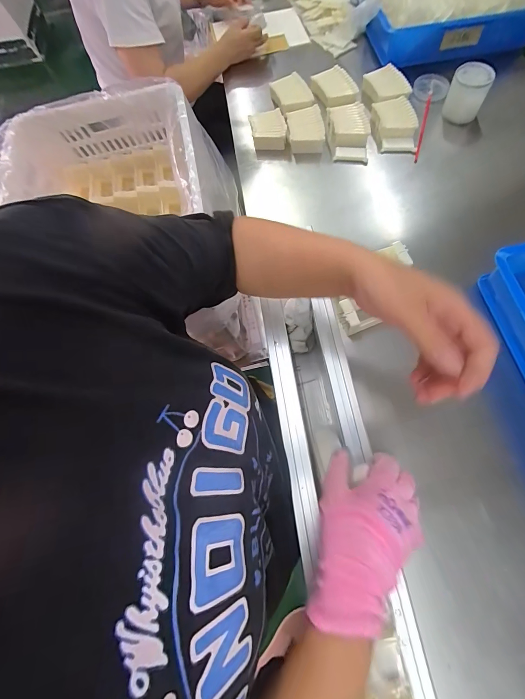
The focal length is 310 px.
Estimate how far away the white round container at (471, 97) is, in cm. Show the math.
Endpoints: (480, 61), (454, 124)
True size ≈ 15.5 cm
Size in the image = sqrt((480 - 454)^2 + (124 - 61)^2) = 68 px
Depth = focal length * true size / size in the image = 310 * 15.5 / 68 = 70.7 cm
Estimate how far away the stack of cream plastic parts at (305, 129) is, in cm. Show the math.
Endpoints: (315, 103), (315, 154)
True size ≈ 12.3 cm
Size in the image = 154 - 103 = 51 px
Depth = focal length * true size / size in the image = 310 * 12.3 / 51 = 74.8 cm
